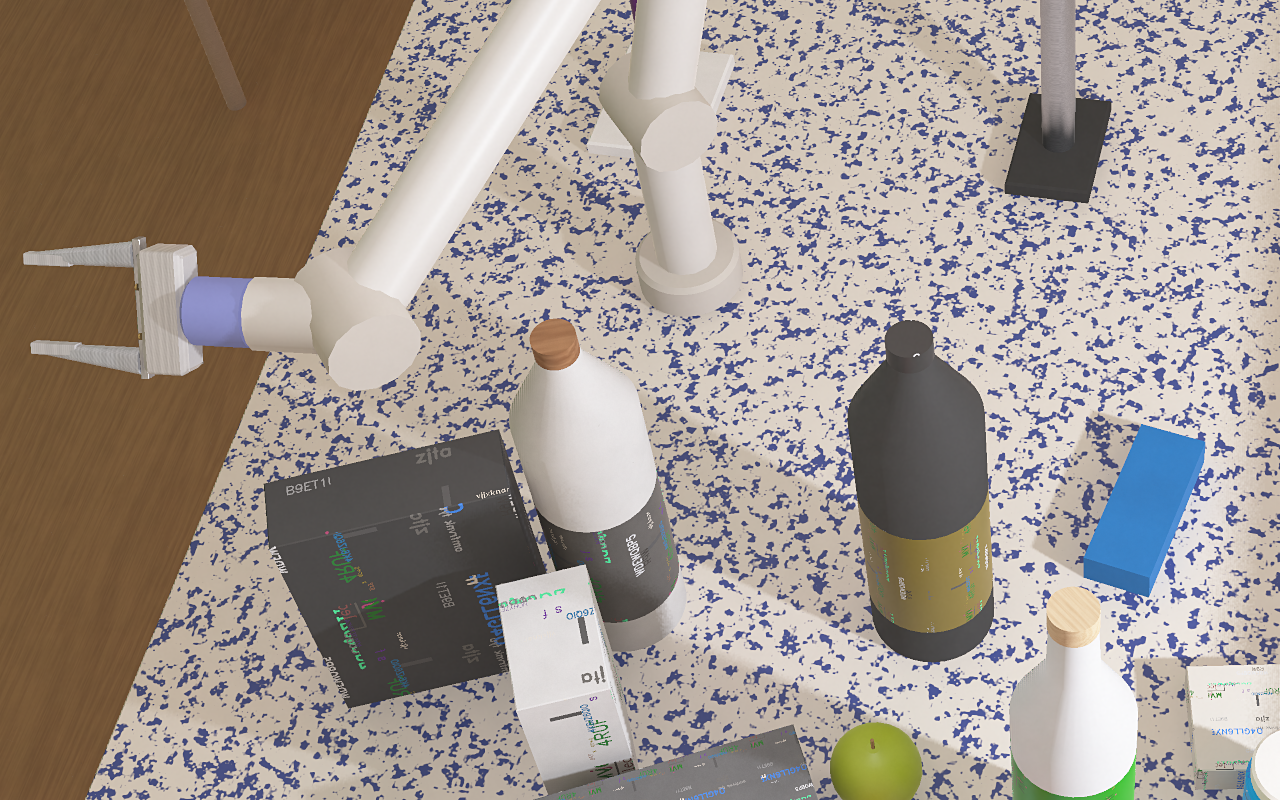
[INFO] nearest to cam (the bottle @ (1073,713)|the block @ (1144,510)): bottle
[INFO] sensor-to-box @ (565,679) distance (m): 1.45
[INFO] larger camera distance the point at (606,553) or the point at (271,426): point at (271,426)
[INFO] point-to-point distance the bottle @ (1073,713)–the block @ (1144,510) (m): 0.35
